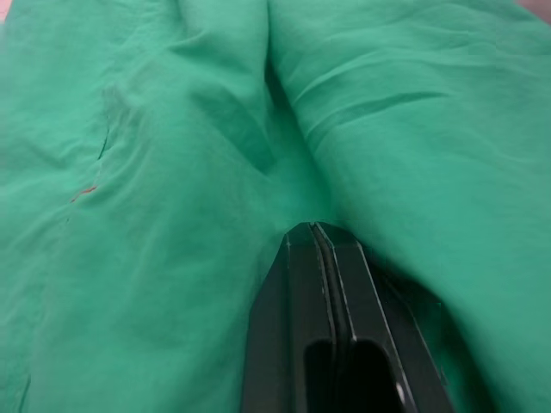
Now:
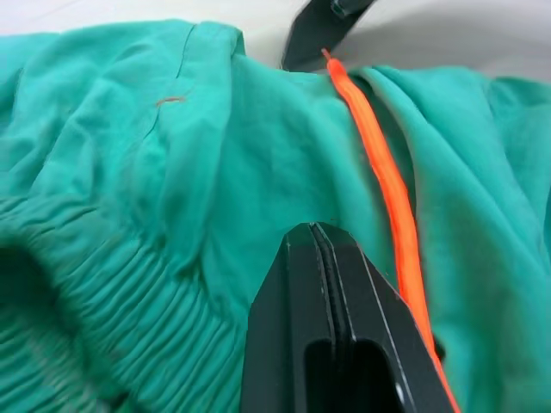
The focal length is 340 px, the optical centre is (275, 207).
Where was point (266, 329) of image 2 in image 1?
on the gripper
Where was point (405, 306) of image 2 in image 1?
on the gripper
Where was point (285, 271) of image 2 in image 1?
on the gripper
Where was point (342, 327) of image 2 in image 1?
on the gripper
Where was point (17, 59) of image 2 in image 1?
out of view
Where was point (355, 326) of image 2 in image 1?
on the gripper
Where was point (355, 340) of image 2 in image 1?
on the gripper
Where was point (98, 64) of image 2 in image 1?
out of view
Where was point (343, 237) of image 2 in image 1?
on the gripper
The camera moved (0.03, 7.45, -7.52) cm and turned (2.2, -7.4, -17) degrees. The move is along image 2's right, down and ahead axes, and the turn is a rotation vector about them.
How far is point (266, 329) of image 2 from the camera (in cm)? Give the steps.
Match in image 1: it moves with the camera, so can't triangulate
Estimated depth ≈ 5.9 cm
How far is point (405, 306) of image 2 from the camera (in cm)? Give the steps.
Match in image 1: it moves with the camera, so can't triangulate
Estimated depth ≈ 6.3 cm
